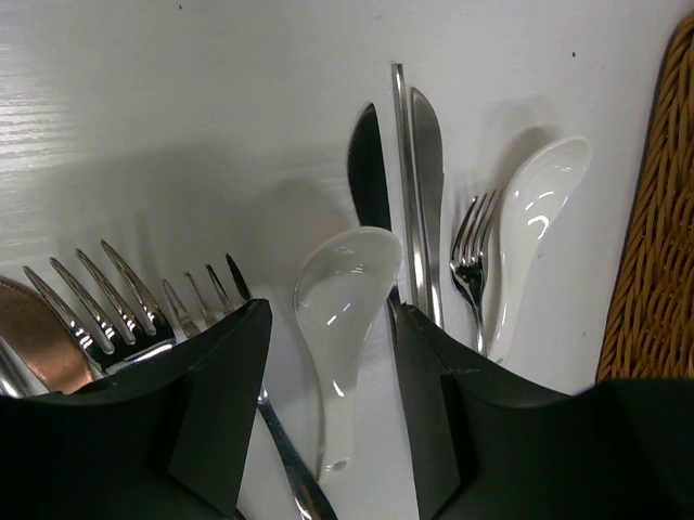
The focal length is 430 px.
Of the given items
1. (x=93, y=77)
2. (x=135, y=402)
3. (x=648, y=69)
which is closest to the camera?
(x=135, y=402)

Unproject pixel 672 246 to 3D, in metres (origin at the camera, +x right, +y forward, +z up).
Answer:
(0.183, 0.237, 0.010)

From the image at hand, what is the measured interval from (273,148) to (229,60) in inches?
1.17

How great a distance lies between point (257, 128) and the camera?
13.9 centimetres

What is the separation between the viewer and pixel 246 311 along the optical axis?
131 millimetres

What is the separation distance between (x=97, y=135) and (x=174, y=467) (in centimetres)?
9.4

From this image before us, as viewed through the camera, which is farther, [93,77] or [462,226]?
[462,226]

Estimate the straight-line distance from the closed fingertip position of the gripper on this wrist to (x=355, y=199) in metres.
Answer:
0.045

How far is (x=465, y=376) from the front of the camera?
81 mm

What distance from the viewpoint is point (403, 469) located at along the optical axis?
233mm

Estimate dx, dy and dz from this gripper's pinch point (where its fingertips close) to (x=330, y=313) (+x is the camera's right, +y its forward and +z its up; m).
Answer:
(0.000, 0.015, -0.003)

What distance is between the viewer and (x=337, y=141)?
154mm

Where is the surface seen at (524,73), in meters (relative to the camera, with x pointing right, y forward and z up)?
(0.077, 0.183, 0.083)

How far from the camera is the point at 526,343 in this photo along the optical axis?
0.250 m

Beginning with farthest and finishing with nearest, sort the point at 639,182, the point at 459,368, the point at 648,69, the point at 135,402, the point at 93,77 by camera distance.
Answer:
the point at 639,182
the point at 648,69
the point at 93,77
the point at 459,368
the point at 135,402

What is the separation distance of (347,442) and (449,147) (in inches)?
5.59

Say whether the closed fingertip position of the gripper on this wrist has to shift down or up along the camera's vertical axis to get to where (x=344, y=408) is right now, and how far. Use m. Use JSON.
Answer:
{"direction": "down", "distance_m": 0.050}

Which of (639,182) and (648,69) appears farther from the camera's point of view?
(639,182)

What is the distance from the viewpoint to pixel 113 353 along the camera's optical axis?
138mm

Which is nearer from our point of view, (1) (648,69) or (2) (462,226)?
(2) (462,226)

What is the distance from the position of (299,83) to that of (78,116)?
6.6cm

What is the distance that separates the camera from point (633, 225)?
0.838 ft

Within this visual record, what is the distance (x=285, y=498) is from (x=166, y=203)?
147mm

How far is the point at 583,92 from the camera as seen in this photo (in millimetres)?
205

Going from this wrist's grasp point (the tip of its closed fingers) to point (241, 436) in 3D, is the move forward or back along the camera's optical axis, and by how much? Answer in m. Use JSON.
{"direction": "back", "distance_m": 0.031}

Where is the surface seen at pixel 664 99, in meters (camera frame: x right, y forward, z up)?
(0.170, 0.226, 0.088)
